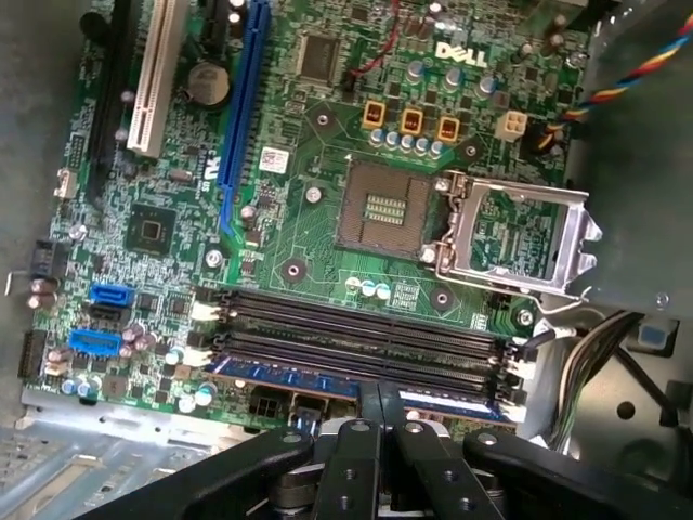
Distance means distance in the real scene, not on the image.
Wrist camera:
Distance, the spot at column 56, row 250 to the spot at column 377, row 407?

Around 6.4 inches.

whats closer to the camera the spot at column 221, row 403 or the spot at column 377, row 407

The spot at column 377, row 407.

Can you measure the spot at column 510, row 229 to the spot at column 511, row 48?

Around 3.6 inches.

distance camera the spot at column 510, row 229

Around 8.5 inches.

